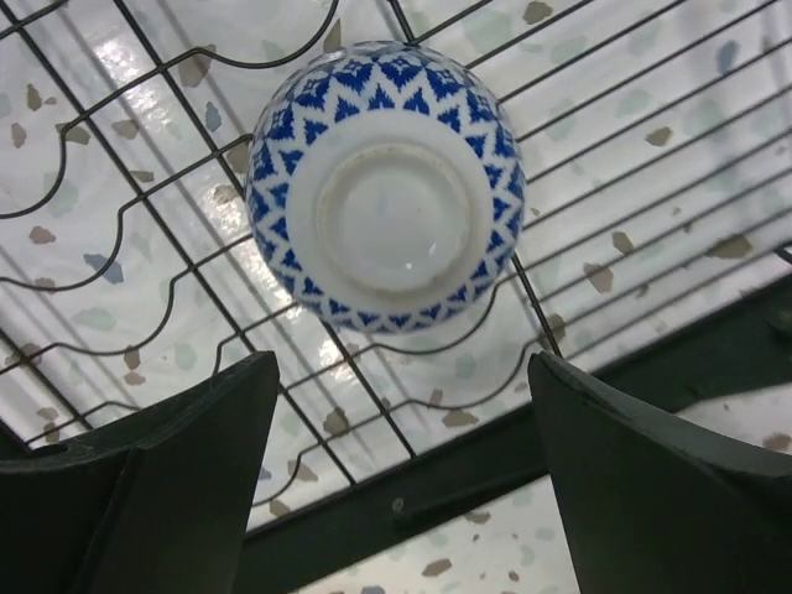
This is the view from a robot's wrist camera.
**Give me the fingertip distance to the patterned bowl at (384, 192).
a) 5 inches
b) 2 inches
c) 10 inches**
b) 2 inches

